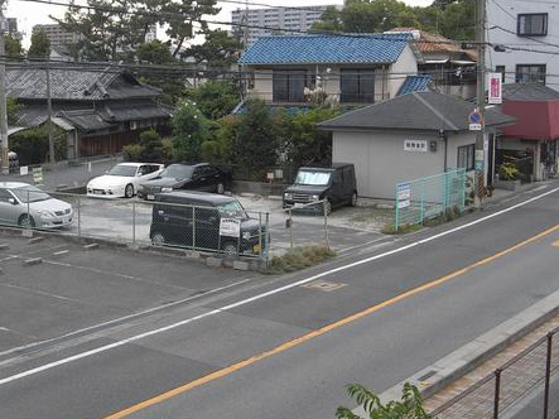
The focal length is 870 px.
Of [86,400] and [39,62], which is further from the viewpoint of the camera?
[39,62]

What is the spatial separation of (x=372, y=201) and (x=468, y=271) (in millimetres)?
11547

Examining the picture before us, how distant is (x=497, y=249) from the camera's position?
86.9 feet

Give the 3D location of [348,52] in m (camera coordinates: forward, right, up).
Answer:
(44.93, 3.50, 8.08)

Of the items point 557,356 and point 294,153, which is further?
point 294,153

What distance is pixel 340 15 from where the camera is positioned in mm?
75304

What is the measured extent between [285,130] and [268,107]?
73.0 inches

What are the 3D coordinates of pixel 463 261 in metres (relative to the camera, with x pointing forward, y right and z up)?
(24.53, 5.04, -1.44)

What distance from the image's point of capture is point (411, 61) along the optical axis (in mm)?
45217

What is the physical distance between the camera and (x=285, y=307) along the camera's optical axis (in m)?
19.1

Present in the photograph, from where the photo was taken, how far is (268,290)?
815 inches

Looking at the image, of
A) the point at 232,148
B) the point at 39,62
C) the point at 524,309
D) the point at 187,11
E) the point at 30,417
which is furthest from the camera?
the point at 187,11

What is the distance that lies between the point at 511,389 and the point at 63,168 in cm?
3554

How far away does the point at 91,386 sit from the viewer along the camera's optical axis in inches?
538

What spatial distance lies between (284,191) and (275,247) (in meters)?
9.94

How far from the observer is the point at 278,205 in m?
34.5

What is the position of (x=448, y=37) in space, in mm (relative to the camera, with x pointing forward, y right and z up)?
(67973, 12864, 13252)

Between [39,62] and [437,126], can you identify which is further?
[437,126]

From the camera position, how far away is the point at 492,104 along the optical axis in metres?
37.0

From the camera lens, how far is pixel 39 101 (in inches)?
1986

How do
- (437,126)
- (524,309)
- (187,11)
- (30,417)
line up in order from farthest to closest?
(187,11) → (437,126) → (524,309) → (30,417)

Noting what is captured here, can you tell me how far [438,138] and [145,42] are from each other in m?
29.6

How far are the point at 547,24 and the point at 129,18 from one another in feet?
89.1
